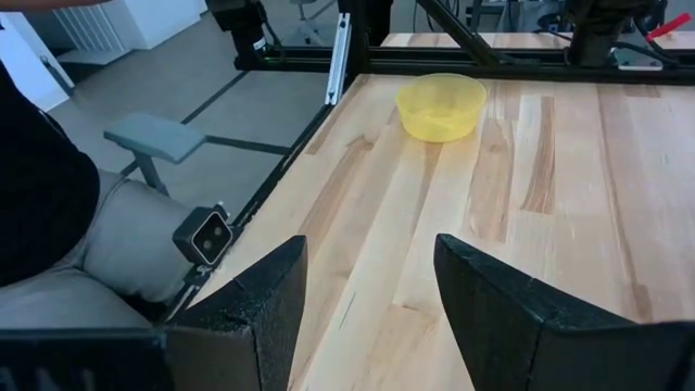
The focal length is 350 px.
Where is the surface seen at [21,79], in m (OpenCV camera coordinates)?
(-2.602, -0.932, 2.836)

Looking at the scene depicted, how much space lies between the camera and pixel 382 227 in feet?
1.249

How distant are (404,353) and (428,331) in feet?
0.089

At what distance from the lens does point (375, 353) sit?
287 millimetres

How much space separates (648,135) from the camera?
0.421 m

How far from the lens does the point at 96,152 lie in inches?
91.53

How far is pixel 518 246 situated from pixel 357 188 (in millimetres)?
186

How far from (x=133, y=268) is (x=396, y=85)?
1.965 feet

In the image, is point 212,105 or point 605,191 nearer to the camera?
point 605,191

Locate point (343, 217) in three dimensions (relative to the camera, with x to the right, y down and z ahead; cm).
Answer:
(0.0, 2.5, 40.0)

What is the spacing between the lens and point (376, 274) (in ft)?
1.116

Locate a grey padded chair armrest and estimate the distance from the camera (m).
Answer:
(163, 138), 0.754 m

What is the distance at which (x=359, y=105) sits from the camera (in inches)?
22.50

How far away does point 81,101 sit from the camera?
3.020m

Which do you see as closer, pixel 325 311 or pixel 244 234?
pixel 325 311

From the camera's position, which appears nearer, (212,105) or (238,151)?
(238,151)

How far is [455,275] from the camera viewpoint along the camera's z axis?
0.092m

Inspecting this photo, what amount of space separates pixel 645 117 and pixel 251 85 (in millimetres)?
2613
